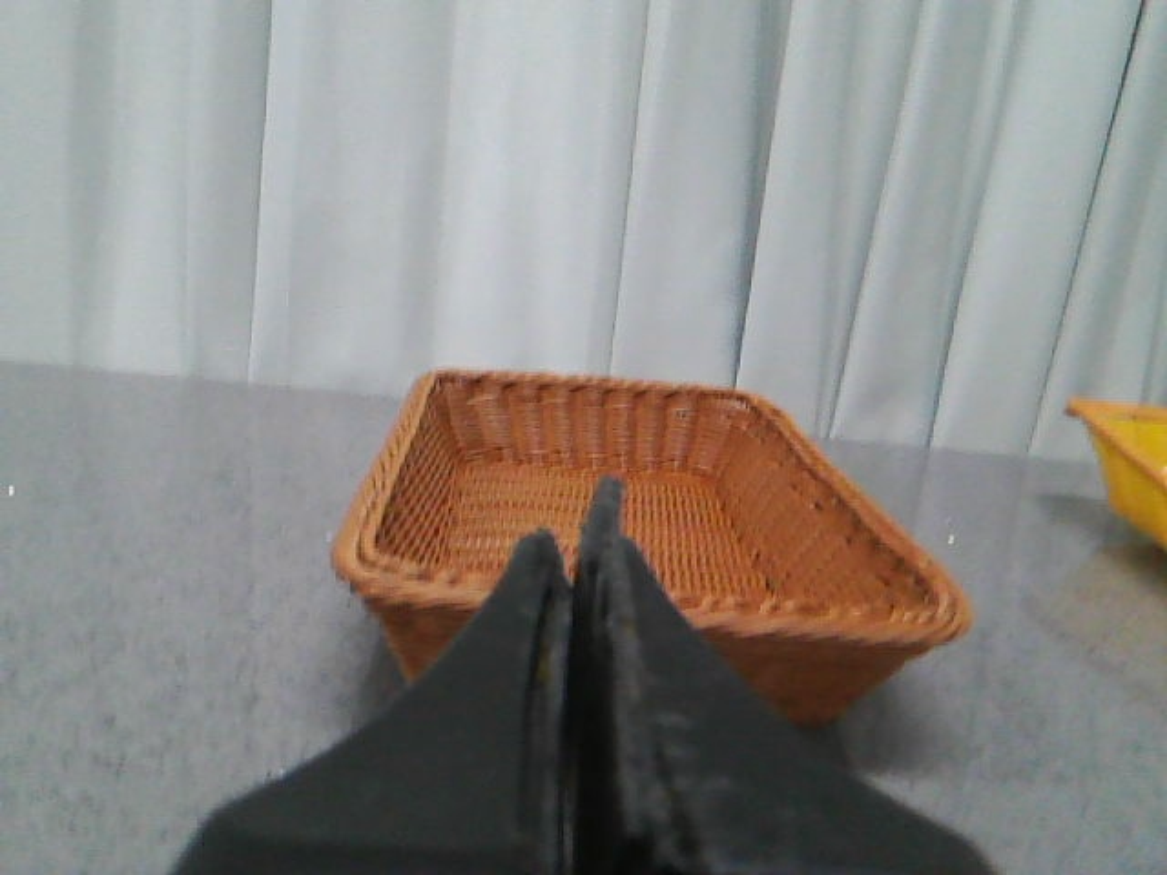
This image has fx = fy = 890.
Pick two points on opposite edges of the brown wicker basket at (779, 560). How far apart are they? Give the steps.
Real span ~ 24.2 cm
Opposite edges: (351, 506), (949, 578)
Span in pixels = sqrt((949 - 351)**2 + (578 - 506)**2) = 602 px
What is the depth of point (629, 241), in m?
0.77
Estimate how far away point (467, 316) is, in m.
0.79
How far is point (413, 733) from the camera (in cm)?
7.1
